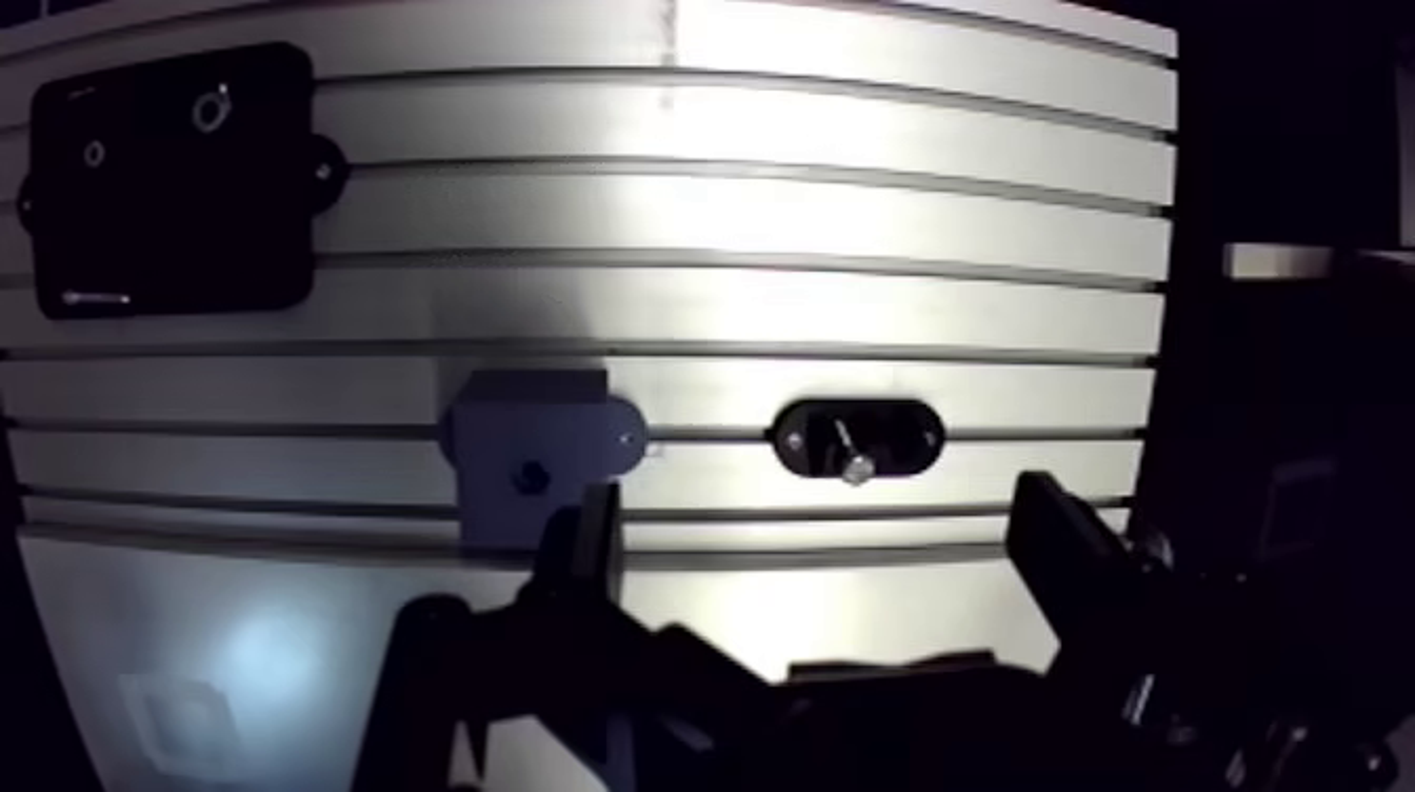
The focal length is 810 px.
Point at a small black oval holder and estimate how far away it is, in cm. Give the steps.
Pixel: (910, 434)
Edge pixels: (769, 442), (944, 442)
Size in pixels = 944 − 769 = 175 px
True size ≈ 10.3 cm
Depth = focal length × true size / size in pixels = 810 × 10.3 / 175 = 47.7 cm
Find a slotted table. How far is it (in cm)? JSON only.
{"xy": [695, 213], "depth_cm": 42.9}
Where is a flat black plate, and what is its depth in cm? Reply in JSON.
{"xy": [173, 180], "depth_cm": 39.1}
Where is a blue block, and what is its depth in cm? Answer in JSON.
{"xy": [527, 451], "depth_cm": 38.5}
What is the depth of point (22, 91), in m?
0.368
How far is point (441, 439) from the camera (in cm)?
44.3
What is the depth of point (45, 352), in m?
0.419
